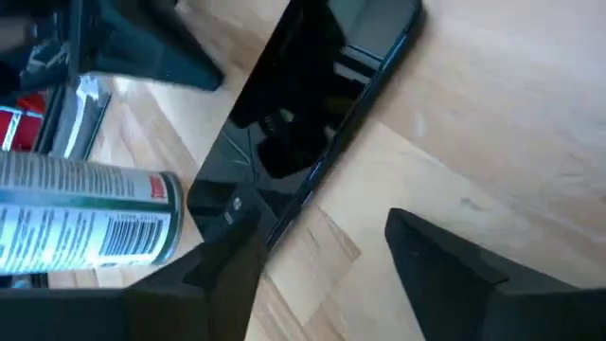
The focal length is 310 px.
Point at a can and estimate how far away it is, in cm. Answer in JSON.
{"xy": [91, 214], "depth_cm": 16.7}
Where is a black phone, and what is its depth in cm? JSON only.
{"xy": [342, 41], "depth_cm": 13.0}
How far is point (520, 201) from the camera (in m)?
0.09
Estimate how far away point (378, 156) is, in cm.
11.7
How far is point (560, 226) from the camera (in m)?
0.08
